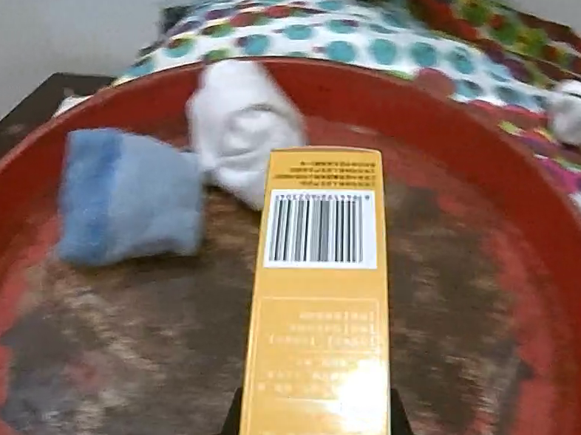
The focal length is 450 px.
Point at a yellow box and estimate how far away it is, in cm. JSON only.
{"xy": [316, 364], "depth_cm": 8.9}
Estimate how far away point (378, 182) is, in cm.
10.9
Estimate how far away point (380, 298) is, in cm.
9.5
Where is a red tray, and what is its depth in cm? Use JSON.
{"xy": [41, 377], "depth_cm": 17.3}
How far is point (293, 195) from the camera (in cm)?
10.7
